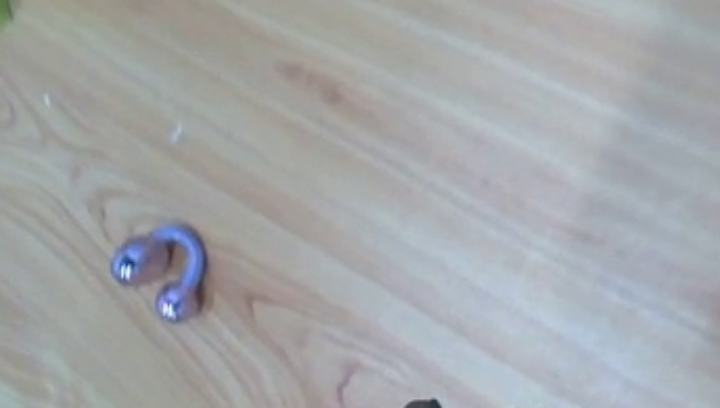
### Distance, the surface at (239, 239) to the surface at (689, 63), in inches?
5.6in.

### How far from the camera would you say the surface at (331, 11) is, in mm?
251mm.

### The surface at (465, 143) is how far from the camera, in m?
0.226m.

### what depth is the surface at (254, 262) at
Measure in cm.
27.4cm.

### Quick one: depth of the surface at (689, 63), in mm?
189mm.

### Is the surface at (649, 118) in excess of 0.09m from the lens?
Yep.

